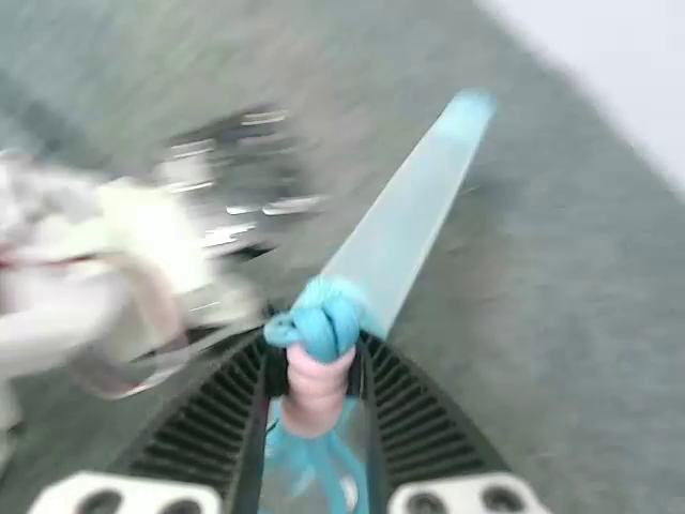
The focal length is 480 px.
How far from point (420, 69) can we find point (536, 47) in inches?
4.66

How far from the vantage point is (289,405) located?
5.01 inches

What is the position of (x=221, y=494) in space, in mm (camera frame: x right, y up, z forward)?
(-21, -38, 78)

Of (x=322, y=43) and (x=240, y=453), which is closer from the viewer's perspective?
(x=240, y=453)

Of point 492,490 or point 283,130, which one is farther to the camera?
point 283,130

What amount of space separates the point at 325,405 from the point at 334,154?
0.866 feet

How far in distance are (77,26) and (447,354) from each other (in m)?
0.358

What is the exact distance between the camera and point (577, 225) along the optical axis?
0.386 metres

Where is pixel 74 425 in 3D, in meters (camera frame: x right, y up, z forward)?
(-0.157, -0.095, 0.273)

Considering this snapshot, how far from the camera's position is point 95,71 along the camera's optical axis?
34.6 centimetres

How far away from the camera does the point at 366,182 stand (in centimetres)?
36.1

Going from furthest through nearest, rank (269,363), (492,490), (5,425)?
(5,425) > (269,363) > (492,490)

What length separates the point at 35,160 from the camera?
0.316 m

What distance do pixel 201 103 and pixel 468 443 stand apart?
1.088ft

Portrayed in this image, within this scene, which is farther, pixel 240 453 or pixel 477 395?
pixel 477 395

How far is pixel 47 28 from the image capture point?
0.350 meters

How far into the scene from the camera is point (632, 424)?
34.1cm

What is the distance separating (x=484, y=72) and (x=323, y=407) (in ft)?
1.243

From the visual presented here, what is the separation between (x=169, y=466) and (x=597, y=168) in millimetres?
418

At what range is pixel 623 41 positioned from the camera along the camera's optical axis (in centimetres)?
43.4

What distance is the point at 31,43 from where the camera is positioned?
1.126 feet

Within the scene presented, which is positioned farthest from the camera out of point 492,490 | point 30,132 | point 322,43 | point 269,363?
point 322,43

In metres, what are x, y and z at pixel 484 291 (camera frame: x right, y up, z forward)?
(0.095, -0.025, 0.351)
